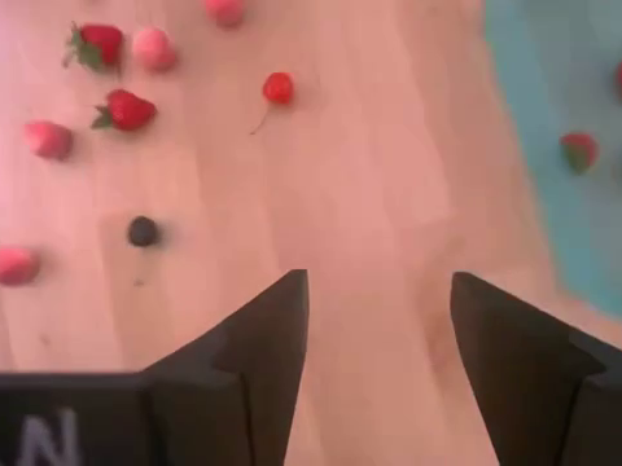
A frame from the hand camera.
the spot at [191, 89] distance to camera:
36.1 centimetres
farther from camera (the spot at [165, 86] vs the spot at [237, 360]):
the spot at [165, 86]
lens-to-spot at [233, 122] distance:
34.9 centimetres
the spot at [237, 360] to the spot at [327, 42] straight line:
33.0 centimetres
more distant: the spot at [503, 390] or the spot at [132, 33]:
the spot at [132, 33]
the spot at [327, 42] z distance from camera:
34.4 centimetres
